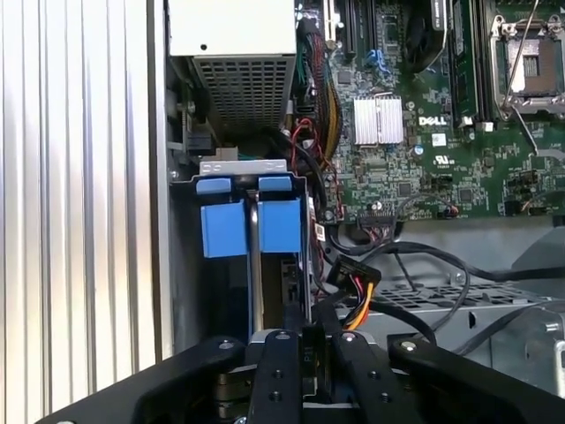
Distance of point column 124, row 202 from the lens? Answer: 32.9 centimeters.
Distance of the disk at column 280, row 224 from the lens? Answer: Its depth is about 17.8 centimeters.
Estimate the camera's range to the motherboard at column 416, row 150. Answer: Close to 31.8 centimeters.
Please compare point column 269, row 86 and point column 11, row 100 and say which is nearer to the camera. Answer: Point column 269, row 86 sits closer.
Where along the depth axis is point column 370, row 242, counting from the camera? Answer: Approximately 31.2 centimeters.
